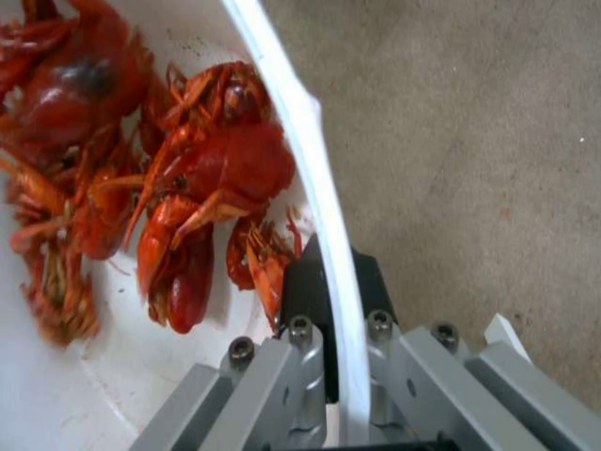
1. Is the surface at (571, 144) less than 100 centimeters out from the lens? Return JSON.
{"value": true}
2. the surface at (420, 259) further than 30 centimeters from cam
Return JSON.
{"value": true}
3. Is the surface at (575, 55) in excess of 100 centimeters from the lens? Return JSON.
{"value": false}
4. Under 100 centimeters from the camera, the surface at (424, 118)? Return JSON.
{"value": true}
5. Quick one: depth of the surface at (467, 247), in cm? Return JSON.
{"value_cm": 63.3}
